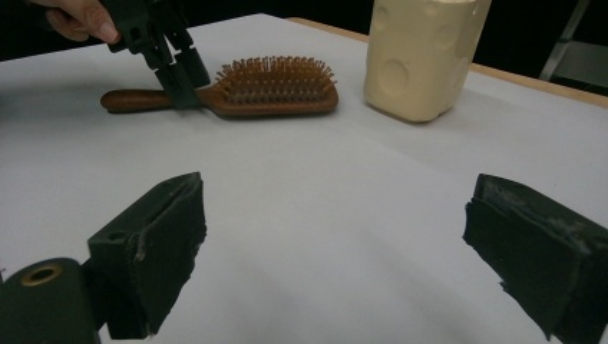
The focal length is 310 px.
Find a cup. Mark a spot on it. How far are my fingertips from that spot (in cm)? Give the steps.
Where the fingertips would meet: pixel (327, 195), depth ≈ 11.2 cm
Cup: pixel (419, 55), depth ≈ 26.2 cm
Forward = object depth − fingertip depth = 26.2 − 11.2 = 15.0 cm
Right of the fingertips ≈ 9.0 cm
Down from the fingertips ≈ -10.8 cm
Straight-line distance = √(forward² + right² + down²) = √(15.0² + 9.0² + (-10.8)²) = 20.6 cm
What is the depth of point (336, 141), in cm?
28.1
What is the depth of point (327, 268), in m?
0.179
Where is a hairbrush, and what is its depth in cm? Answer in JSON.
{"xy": [276, 89], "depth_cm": 29.3}
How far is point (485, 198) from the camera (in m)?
0.085
